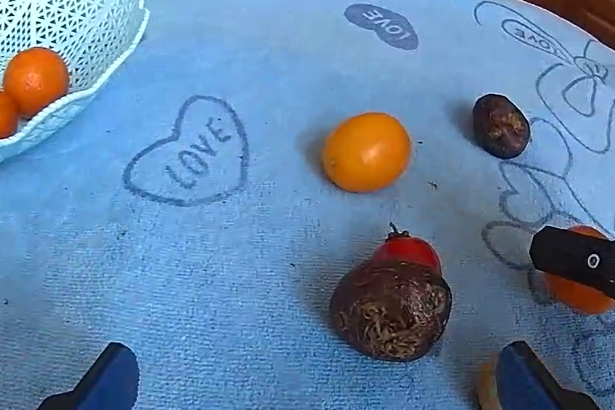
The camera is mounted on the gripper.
Q: How wide do my fingers need to spread to hold the dark brown wrinkled fruit seen at column 389, row 309? Reply in plain English.
A: 4.0 centimetres, roughly.
Q: Find the depth of the dark brown wrinkled fruit seen at column 389, row 309. Reply in plain English.
A: The dark brown wrinkled fruit seen at column 389, row 309 sits about 14.2 centimetres away.
